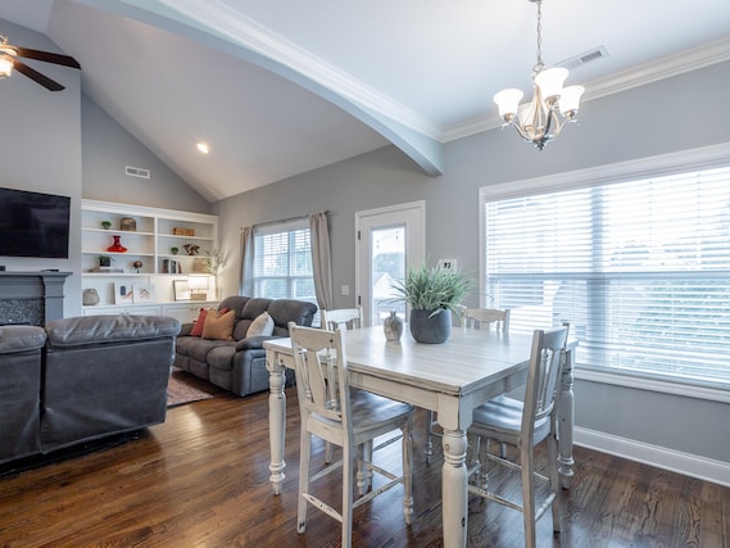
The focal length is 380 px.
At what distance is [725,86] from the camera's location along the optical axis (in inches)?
88.6

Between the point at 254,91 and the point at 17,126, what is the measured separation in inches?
118

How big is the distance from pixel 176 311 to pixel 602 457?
6276 millimetres

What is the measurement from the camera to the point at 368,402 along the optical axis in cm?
206

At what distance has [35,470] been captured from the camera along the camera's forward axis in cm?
253

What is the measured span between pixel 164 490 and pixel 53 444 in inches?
36.4

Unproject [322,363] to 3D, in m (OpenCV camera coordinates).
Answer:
(-0.21, 0.45, 1.90)

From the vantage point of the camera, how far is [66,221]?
16.0 feet

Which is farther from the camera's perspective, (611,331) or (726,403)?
(611,331)

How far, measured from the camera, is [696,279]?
235 cm

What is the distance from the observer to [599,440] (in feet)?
8.87

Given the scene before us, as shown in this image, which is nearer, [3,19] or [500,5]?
[500,5]

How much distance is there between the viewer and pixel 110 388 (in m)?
2.75

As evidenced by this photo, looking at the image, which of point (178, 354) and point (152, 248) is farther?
point (152, 248)

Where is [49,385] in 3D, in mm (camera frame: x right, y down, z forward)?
(-1992, 707, 2492)

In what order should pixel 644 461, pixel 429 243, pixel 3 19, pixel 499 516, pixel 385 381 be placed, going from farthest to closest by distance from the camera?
pixel 3 19 → pixel 429 243 → pixel 644 461 → pixel 499 516 → pixel 385 381

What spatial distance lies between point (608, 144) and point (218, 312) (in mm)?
4840

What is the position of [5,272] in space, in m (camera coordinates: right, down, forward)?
(-3.95, -0.01, 4.37)

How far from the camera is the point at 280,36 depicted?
95.1 inches

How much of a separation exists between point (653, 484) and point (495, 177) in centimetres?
246

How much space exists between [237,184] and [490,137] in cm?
430

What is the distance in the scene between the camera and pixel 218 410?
11.9 ft

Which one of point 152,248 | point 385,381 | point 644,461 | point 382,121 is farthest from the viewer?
point 152,248
